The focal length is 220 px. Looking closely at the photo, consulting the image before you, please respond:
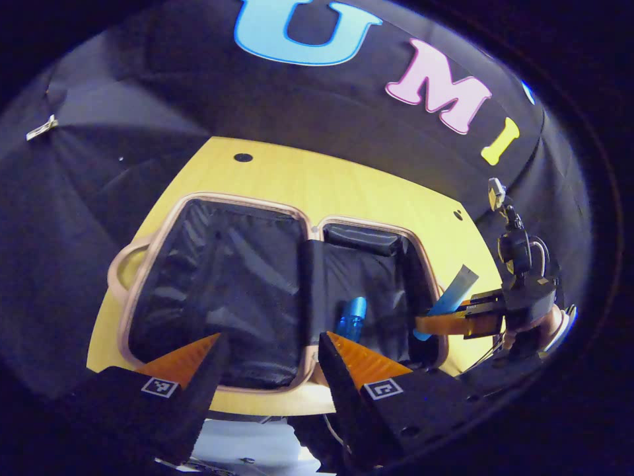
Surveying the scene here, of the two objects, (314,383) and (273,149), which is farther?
(273,149)

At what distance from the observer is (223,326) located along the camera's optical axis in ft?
0.79

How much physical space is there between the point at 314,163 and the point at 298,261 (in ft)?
1.39

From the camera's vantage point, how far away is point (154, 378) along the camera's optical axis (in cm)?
4.9

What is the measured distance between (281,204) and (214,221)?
0.12m

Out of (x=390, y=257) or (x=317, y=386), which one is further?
(x=390, y=257)

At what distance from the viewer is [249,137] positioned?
58.1cm

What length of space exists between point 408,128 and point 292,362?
0.70 metres

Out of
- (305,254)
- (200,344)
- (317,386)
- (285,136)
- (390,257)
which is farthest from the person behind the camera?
(285,136)

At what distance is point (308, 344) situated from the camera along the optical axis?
0.24 m

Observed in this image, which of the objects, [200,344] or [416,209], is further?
[416,209]

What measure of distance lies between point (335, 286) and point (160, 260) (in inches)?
11.20

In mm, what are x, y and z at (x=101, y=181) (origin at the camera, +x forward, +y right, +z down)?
(329, -575, -190)

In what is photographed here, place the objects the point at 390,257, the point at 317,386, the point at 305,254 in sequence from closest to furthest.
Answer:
the point at 317,386 → the point at 305,254 → the point at 390,257

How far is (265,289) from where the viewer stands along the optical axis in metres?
0.29

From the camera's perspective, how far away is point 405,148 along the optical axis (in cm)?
59.9

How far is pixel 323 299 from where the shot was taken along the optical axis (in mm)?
291

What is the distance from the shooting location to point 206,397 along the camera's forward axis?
0.06 meters

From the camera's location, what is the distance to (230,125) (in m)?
0.53

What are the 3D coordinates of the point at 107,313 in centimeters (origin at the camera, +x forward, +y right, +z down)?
(17.7, -30.2, 13.0)

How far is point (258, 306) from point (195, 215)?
0.21 m

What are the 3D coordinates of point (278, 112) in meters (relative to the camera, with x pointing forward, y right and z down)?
(0.491, -0.088, -0.400)

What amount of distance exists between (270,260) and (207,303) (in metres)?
0.12
